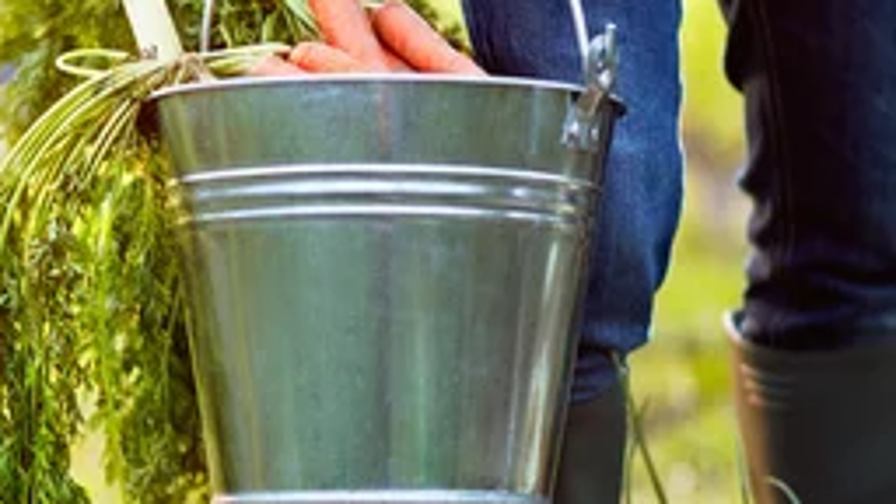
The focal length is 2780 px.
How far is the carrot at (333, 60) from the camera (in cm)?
203.5
